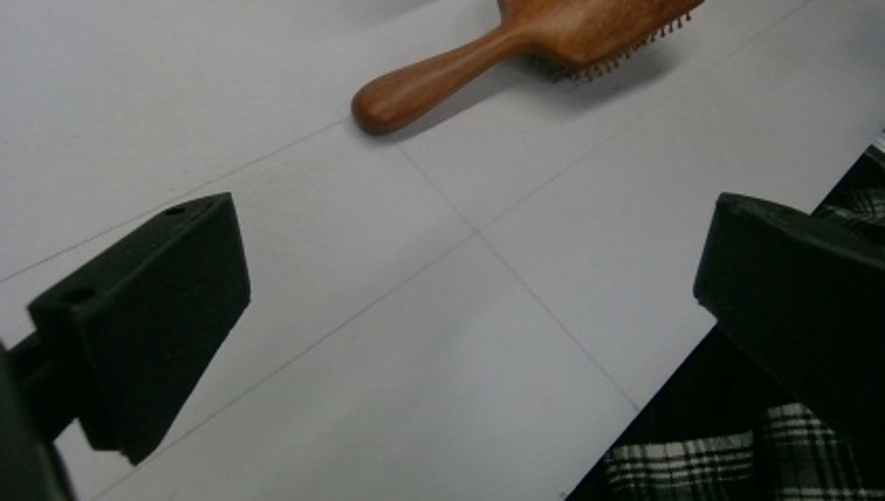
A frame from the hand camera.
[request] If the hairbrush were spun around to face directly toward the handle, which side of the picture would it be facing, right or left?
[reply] left
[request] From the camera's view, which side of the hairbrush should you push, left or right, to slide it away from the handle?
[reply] left
